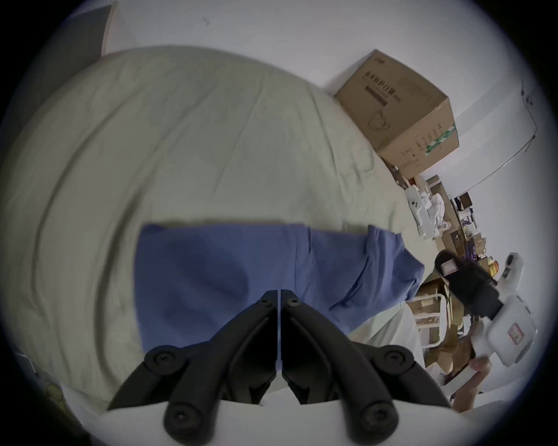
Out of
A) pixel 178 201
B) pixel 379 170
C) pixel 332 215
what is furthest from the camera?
pixel 379 170

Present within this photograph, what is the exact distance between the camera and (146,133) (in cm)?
16.9

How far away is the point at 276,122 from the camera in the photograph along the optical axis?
324mm

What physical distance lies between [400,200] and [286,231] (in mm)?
629

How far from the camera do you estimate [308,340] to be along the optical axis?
0.061 meters

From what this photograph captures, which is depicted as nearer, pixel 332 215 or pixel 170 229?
pixel 170 229

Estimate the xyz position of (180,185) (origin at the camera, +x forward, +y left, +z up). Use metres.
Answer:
(0.171, 0.117, 0.046)

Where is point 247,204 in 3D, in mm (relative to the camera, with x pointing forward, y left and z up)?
(205, 40, 24)

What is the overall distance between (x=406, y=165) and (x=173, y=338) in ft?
3.781

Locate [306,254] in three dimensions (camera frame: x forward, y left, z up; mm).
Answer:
(182, -31, -35)

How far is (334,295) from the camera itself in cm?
19.1

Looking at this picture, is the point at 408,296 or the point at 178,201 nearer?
the point at 178,201

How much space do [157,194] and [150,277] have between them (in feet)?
0.303

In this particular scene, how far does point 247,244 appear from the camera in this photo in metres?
0.150

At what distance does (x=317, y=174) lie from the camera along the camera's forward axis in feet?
1.011

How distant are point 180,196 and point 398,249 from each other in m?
0.387

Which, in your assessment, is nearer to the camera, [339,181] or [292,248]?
[292,248]

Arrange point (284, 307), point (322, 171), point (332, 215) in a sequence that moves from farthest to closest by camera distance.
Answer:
point (322, 171) > point (332, 215) > point (284, 307)

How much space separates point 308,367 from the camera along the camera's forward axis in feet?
0.201

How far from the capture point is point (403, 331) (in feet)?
0.837

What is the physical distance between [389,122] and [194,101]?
0.821 meters

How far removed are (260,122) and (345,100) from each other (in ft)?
2.922

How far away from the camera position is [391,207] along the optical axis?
453 mm
